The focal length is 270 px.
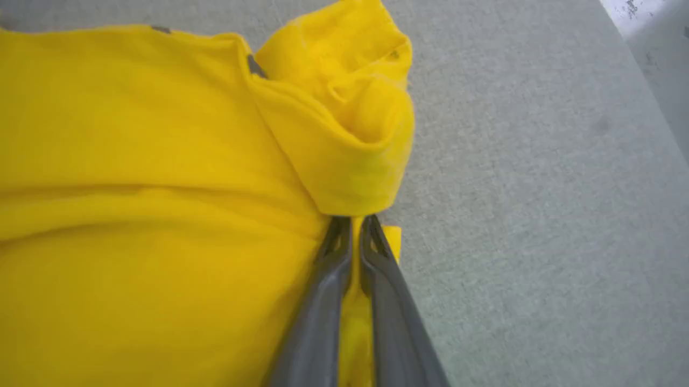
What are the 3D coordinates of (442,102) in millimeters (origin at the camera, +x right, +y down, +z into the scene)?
(48, -46, 133)

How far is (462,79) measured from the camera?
137 millimetres

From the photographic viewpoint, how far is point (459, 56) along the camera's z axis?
14.1 cm

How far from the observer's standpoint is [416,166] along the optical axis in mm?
122

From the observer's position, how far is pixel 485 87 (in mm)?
136

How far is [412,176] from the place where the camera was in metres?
0.12

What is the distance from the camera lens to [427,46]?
139 mm

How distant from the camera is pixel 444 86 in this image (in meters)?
0.14

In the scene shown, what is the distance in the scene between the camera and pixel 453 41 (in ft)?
0.47

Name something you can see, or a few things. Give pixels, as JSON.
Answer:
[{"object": "garment", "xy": [161, 161]}]

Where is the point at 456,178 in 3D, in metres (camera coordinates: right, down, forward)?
(0.051, -0.007, 0.124)
